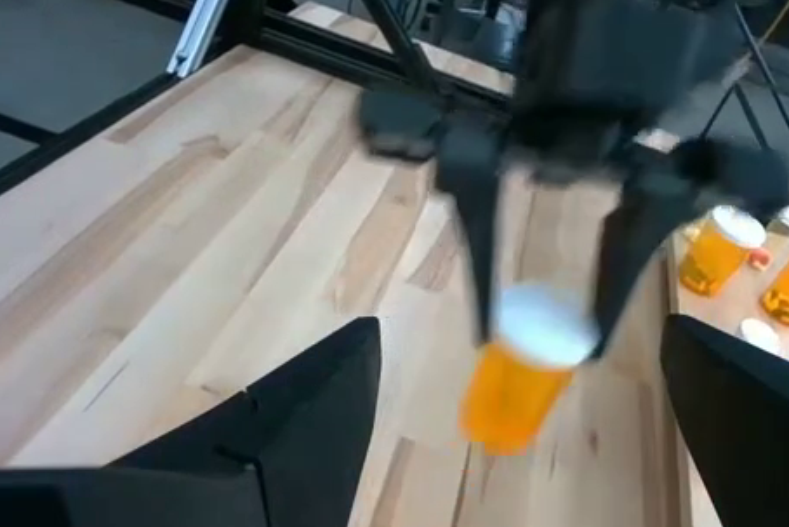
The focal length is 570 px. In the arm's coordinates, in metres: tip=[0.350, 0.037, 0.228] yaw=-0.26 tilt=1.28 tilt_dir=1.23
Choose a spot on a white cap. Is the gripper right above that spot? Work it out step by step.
White cap: at (541, 322)
Spot straight below the gripper: below the picture
Offset right in the picture: about 0.036 m
Offset up in the picture: about 0.089 m
Picture right, in the arm's axes = (cos(yaw), sin(yaw)) = (cos(-0.26), sin(-0.26)) = (0.966, -0.257)
Picture up, in the arm's axes = (-sin(yaw), cos(yaw)) = (0.257, 0.966)
Move = offset right * picture right + offset up * picture up = 0.036 * (0.966, -0.257) + 0.089 * (0.257, 0.966) = (0.058, 0.077) m
Target = tip + move = (0.350, 0.037) + (0.058, 0.077) = (0.408, 0.114) m
Distance to move = sqrt(0.058^2 + 0.077^2) = 0.096 m
Lined up (within 0.02 m)? 0.096 >= 0.02, so no
